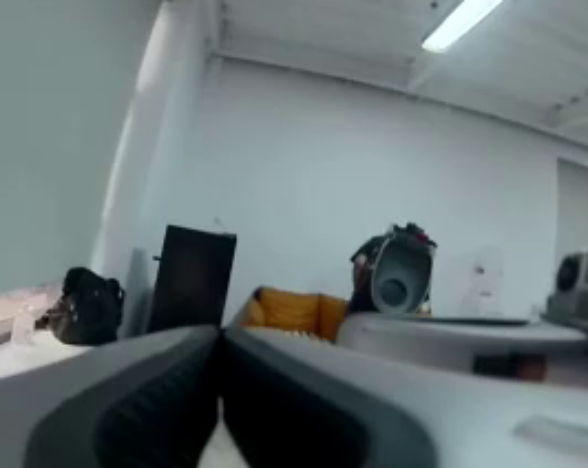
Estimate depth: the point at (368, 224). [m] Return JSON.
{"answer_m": 3.10}
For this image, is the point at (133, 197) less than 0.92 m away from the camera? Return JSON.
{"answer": false}
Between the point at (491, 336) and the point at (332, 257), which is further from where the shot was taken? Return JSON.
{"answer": "point at (332, 257)"}
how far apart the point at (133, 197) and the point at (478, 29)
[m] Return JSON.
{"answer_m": 2.89}
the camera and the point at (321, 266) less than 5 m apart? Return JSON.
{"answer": true}
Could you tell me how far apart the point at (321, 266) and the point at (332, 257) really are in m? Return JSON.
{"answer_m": 0.13}
